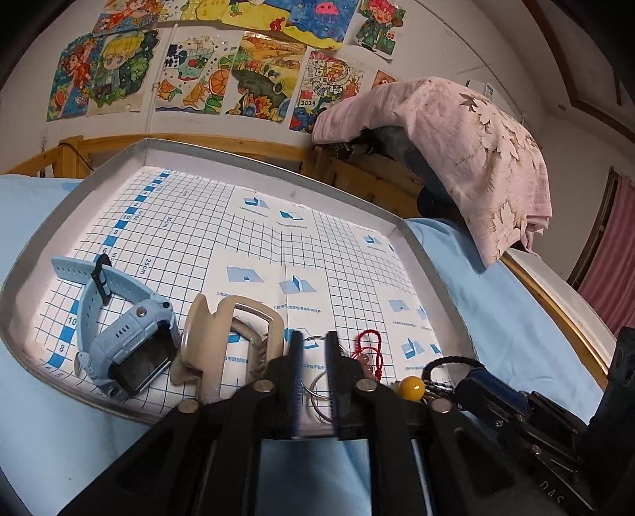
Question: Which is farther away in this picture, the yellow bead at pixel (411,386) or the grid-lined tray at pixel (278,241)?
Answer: The grid-lined tray.

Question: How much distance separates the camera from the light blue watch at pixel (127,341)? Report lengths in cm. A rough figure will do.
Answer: 7 cm.

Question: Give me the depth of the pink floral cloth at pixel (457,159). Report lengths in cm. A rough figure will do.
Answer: 35 cm.

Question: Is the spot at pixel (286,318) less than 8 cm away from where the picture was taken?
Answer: No.

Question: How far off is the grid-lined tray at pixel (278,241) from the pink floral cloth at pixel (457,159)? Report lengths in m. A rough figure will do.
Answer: 0.37 m.

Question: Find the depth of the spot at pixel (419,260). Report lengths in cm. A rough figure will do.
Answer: 28 cm.

